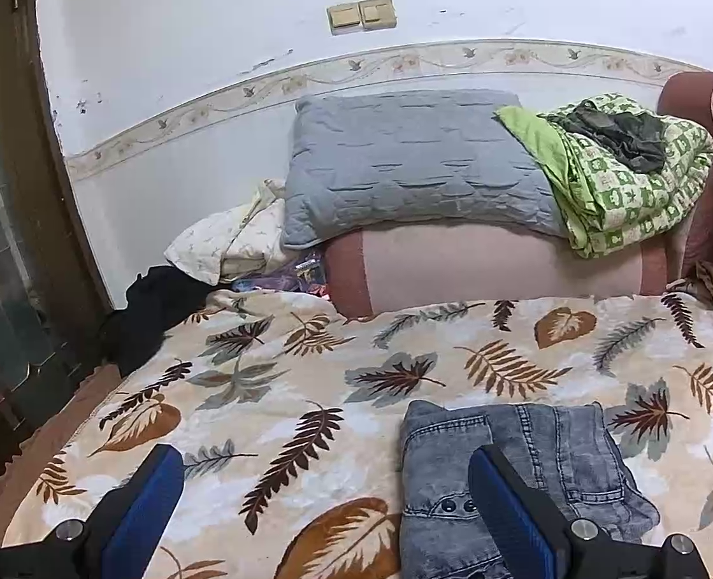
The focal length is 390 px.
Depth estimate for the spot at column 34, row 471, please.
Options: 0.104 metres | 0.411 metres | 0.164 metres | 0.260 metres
0.411 metres
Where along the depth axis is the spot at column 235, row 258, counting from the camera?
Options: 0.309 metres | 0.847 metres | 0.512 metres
0.847 metres
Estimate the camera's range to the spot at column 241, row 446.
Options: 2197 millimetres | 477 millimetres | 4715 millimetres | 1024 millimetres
477 millimetres
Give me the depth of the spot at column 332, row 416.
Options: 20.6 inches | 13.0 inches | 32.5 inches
20.6 inches
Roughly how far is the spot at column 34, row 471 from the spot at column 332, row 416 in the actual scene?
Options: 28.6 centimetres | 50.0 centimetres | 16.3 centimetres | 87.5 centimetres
50.0 centimetres
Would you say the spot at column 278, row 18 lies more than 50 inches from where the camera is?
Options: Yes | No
No
